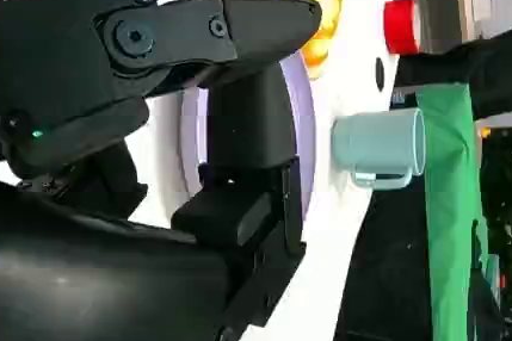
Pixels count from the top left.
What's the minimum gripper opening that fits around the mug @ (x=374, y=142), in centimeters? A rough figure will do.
The breadth of the mug @ (x=374, y=142) is about 11 centimeters.
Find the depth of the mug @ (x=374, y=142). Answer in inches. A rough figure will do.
The mug @ (x=374, y=142) sits 21 inches from the camera.
